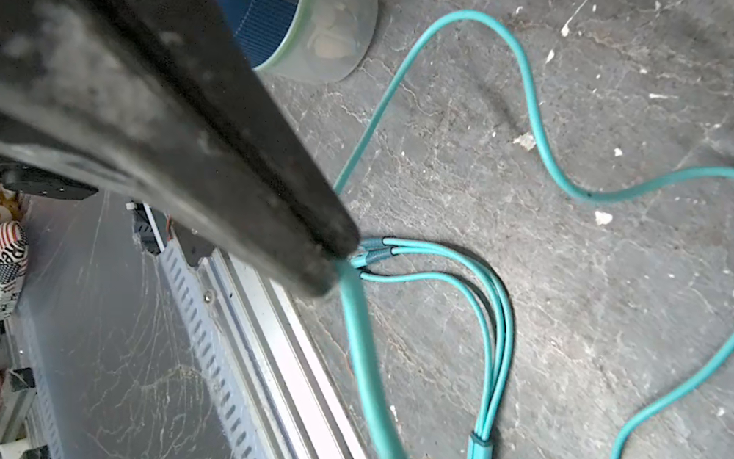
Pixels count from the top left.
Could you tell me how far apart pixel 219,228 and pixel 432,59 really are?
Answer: The distance is about 8.8 inches.
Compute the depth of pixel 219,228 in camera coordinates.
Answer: About 3.1 inches.
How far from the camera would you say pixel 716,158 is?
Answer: Looks like 6.9 inches.
